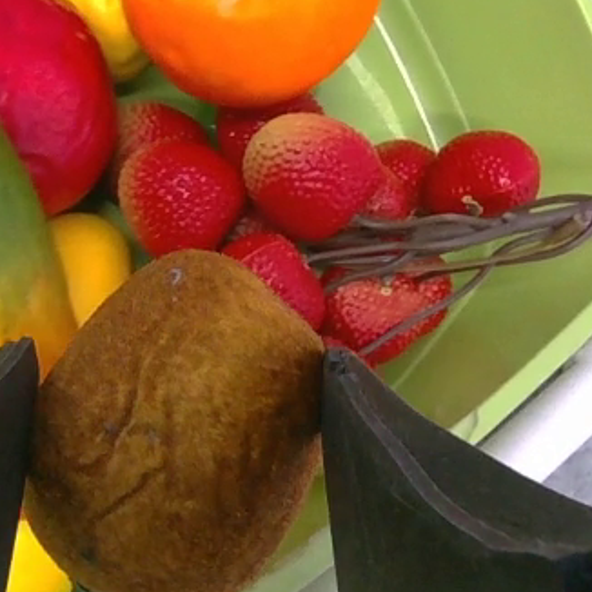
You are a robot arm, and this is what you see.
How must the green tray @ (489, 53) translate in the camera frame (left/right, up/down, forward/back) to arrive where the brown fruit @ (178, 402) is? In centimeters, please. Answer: Left: 11.6 centimetres, down: 10.4 centimetres, back: 18.4 centimetres.
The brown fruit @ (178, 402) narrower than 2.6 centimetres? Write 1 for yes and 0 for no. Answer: 0
